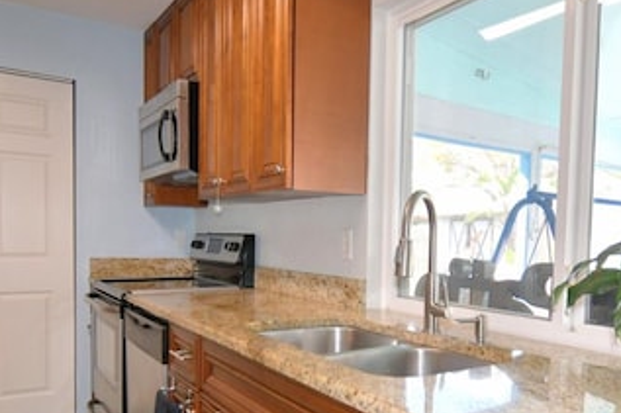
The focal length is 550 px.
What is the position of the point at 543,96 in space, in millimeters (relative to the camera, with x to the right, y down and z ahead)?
(676, -309, 1601)

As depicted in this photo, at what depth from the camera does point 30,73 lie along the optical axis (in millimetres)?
3401

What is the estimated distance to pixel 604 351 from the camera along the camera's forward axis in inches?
51.8

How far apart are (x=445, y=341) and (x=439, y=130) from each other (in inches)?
33.4

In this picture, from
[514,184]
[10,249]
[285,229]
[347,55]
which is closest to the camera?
[514,184]

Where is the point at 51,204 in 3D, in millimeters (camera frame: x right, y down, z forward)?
(-1527, 8, 3412)

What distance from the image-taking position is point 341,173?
6.77ft

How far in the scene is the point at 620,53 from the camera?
1.42 metres

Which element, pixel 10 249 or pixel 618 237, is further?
pixel 10 249

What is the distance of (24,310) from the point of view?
131 inches

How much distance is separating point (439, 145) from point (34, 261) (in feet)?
8.34

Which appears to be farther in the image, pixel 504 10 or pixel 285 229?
pixel 285 229

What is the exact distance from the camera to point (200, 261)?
134 inches

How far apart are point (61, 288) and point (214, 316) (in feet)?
6.46

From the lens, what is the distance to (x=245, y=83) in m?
2.27

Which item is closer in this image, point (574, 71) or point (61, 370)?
point (574, 71)

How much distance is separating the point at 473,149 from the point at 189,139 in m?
1.43

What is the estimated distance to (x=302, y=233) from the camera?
256cm

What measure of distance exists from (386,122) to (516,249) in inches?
29.1

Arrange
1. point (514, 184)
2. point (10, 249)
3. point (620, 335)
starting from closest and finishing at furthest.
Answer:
point (620, 335), point (514, 184), point (10, 249)

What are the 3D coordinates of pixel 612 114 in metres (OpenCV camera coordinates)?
(0.79, -0.24, 1.44)

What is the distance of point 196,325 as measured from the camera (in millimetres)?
1690

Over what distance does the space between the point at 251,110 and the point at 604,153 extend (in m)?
1.28
